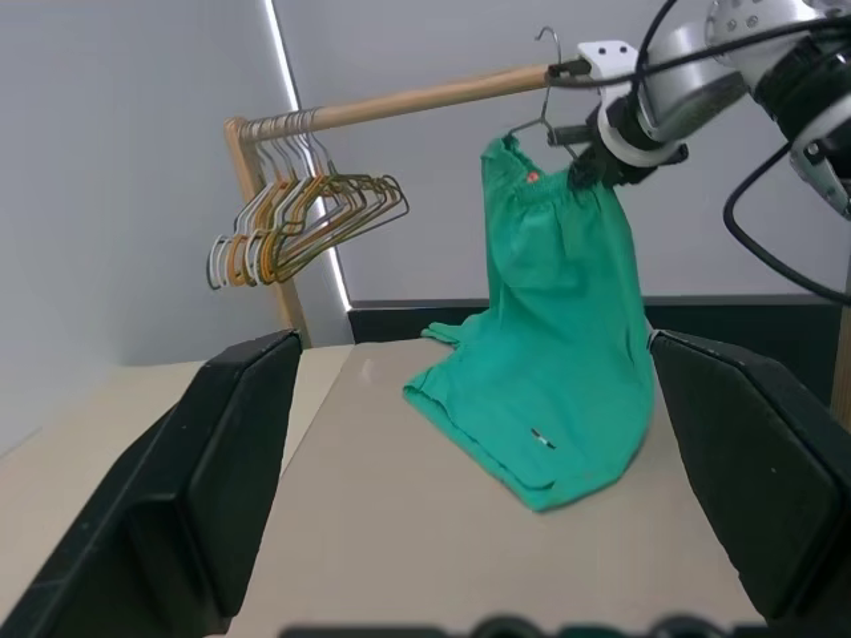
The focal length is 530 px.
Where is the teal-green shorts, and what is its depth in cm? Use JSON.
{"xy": [567, 332], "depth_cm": 54.9}
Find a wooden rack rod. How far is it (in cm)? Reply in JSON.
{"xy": [398, 101], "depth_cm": 66.7}
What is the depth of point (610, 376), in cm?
50.2
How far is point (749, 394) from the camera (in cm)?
7.4
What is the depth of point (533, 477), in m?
0.414
